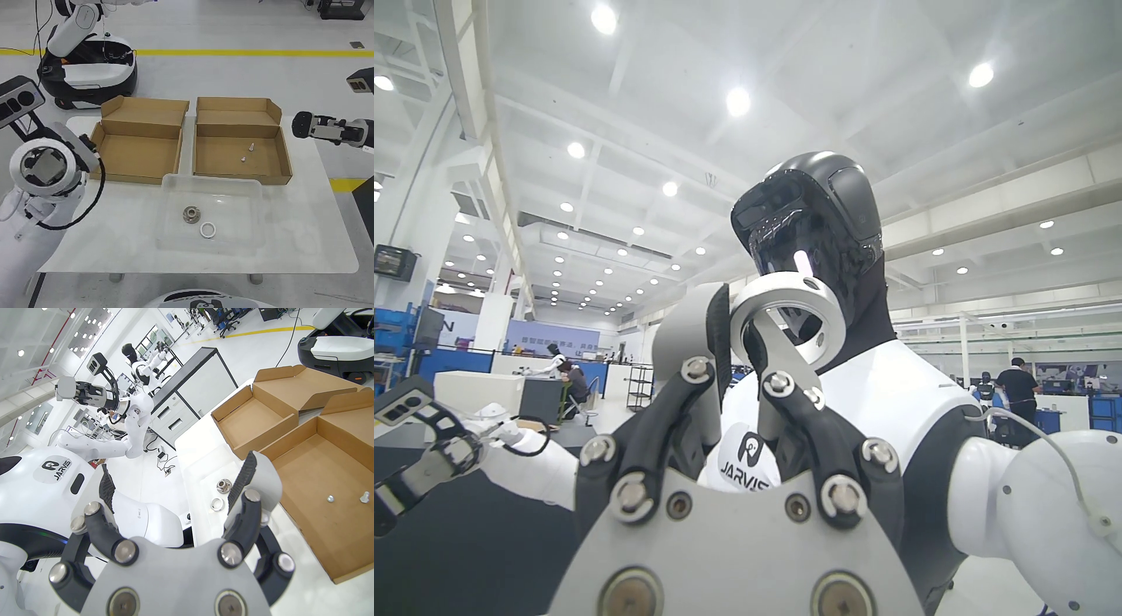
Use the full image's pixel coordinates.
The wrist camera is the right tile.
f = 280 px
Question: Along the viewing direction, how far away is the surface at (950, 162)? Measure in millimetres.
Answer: 4190

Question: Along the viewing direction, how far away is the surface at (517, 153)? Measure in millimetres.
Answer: 4713

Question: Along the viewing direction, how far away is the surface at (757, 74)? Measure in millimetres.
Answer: 3537

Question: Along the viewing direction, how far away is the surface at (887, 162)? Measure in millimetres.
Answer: 4475

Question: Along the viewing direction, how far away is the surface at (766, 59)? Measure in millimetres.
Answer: 3380

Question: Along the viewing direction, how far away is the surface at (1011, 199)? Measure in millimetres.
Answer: 3939

